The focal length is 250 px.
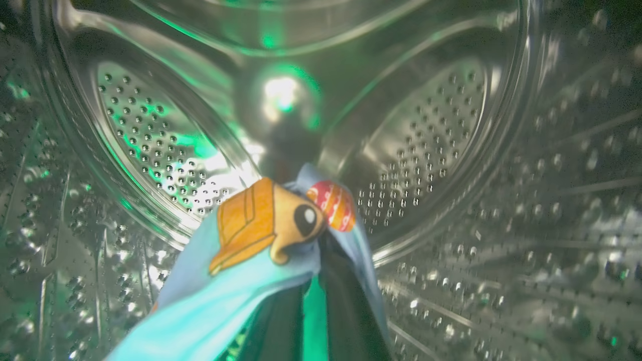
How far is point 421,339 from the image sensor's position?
0.225 meters

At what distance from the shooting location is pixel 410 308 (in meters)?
0.247

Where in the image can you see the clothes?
[251, 235]
